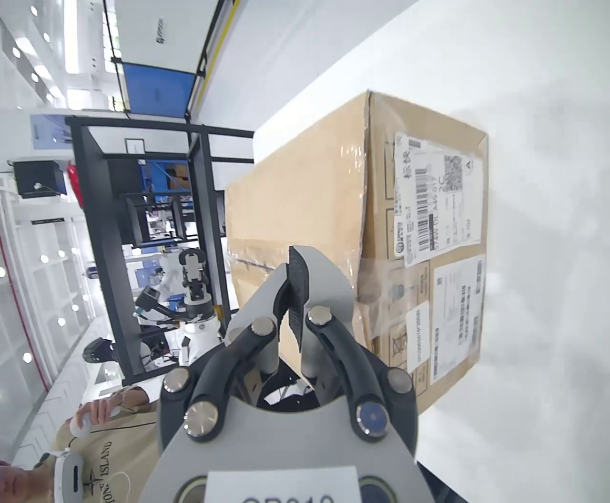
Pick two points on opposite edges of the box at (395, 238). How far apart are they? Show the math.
True size ≈ 26.5 cm
Edges: (262, 160), (484, 290)
Size in pixels = √((484 - 262)² + (290 - 160)²) = 257 px
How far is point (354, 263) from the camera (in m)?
0.152
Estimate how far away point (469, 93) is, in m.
0.206
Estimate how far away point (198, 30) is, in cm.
234.5
